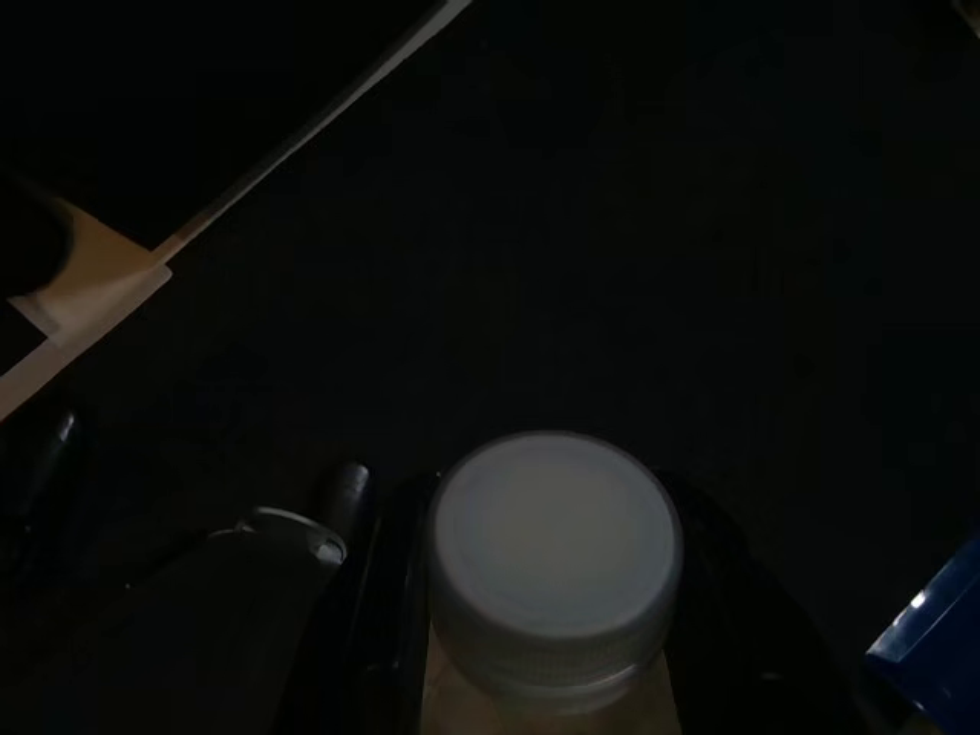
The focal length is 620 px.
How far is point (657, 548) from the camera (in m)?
0.08
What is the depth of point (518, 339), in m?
0.57
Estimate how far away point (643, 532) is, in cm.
7.9
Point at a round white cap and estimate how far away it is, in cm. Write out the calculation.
Location: (555, 538)
Edges: (429, 572), (680, 572)
Span in the image = 680 - 429 = 251 px
True span ≈ 3.1 cm
Depth = focal length · true span / span in the image = 620 · 3.1 / 251 = 7.7 cm
